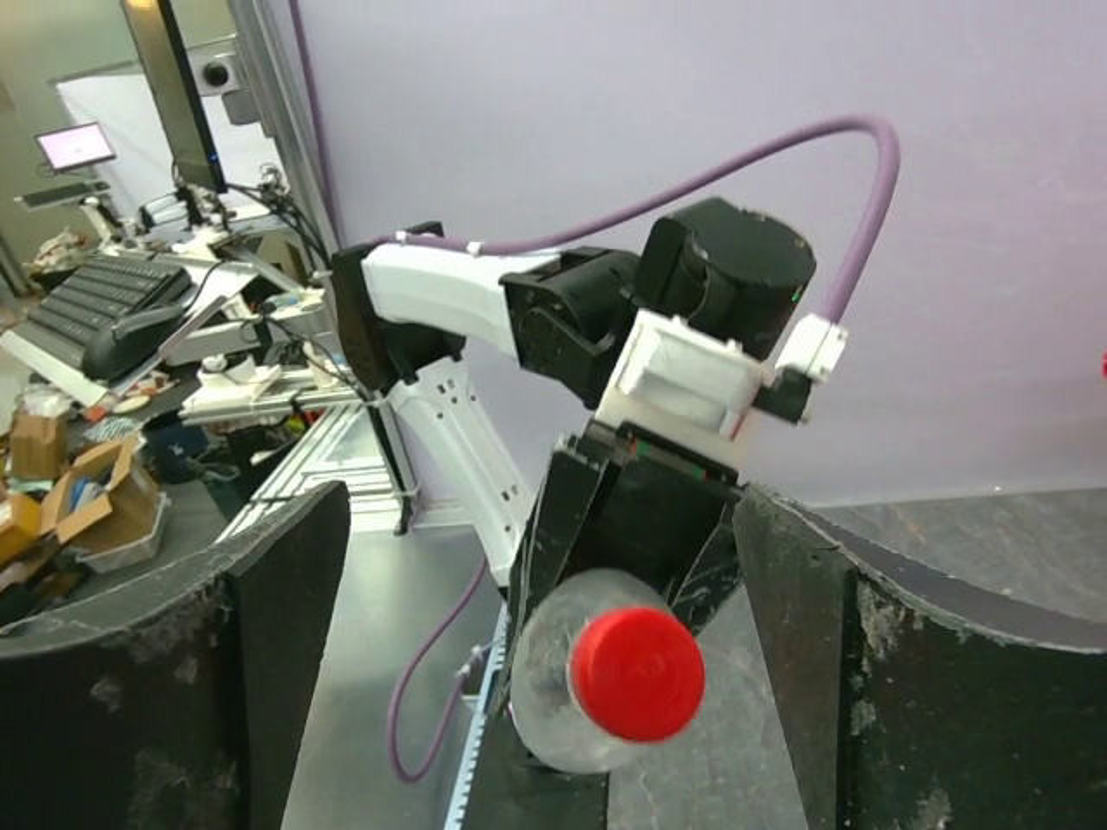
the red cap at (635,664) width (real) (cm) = 3
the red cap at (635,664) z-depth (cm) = 16
